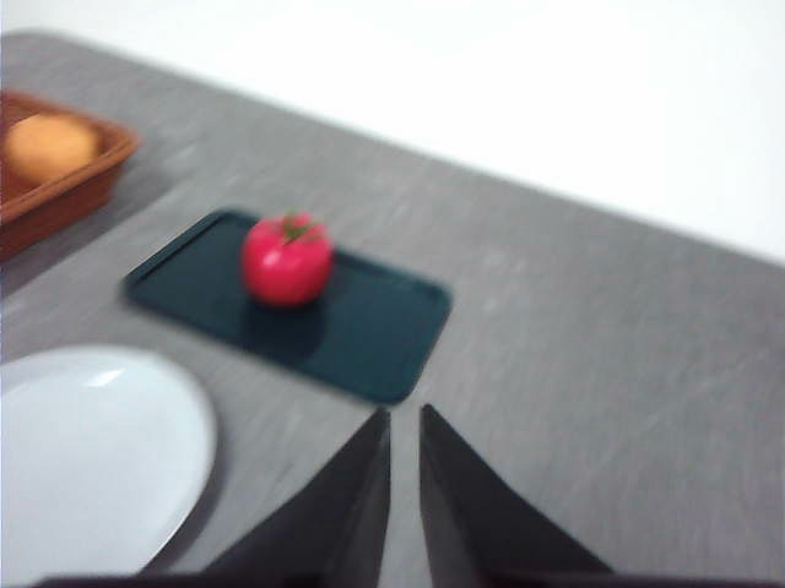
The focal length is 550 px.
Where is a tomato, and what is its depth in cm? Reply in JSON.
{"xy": [287, 250], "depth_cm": 45.2}
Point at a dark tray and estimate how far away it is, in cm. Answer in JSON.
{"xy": [363, 339], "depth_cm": 47.5}
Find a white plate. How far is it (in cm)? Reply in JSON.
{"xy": [111, 428], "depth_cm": 37.3}
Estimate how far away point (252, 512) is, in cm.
35.0
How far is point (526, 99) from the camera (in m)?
0.711
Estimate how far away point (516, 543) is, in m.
0.072
